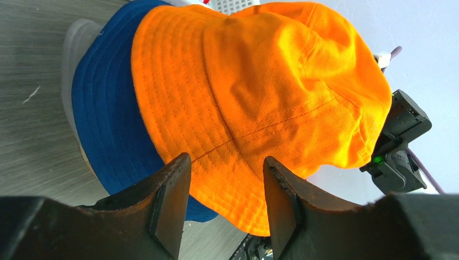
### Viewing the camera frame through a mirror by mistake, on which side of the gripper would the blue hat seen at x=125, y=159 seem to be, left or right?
right

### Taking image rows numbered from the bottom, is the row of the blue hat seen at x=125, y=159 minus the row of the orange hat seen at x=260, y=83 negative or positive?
negative

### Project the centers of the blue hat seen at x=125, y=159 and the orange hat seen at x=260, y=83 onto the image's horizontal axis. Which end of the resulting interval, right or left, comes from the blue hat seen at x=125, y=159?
left

